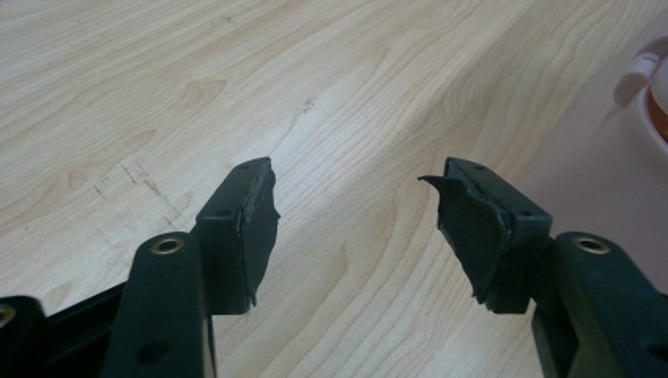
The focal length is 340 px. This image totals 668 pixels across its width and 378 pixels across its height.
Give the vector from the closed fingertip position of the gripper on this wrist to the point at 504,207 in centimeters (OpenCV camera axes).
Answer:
(3.1, -0.3, -3.2)

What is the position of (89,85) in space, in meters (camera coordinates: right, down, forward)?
(-0.185, -0.078, 0.256)

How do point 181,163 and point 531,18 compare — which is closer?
point 181,163

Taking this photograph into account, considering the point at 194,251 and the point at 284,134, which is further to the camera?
the point at 284,134

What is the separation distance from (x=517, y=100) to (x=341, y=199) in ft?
0.627

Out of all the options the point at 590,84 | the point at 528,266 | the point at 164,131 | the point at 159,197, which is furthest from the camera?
the point at 590,84

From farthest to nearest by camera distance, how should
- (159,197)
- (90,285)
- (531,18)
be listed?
(531,18) → (159,197) → (90,285)

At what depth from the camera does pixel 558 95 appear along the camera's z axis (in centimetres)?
31.2

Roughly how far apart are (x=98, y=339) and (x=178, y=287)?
20mm

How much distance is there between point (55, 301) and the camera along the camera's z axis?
19.2cm

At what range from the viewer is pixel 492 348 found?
0.689 feet

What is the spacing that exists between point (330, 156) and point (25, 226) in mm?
197

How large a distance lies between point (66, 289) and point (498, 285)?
0.227 meters

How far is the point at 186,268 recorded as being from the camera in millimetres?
66

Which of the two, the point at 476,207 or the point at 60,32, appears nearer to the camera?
the point at 476,207

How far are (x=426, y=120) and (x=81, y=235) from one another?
10.10 inches

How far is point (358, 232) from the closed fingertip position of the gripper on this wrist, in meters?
0.121

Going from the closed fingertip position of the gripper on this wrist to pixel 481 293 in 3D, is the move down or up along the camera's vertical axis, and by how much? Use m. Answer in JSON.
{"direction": "down", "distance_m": 0.019}

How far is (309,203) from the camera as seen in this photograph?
23.7cm

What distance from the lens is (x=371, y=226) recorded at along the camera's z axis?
0.772ft

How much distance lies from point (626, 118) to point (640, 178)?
0.026 meters

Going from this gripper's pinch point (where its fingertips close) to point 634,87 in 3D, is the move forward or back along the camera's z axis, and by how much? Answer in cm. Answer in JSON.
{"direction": "forward", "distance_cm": 2.1}

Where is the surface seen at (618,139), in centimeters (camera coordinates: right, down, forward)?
(12.2, -2.1, 14.5)

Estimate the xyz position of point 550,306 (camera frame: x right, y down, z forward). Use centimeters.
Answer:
(4.6, 2.5, 7.2)

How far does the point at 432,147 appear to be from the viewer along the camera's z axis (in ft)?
0.885

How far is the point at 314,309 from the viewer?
208 millimetres

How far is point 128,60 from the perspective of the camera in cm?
27.0
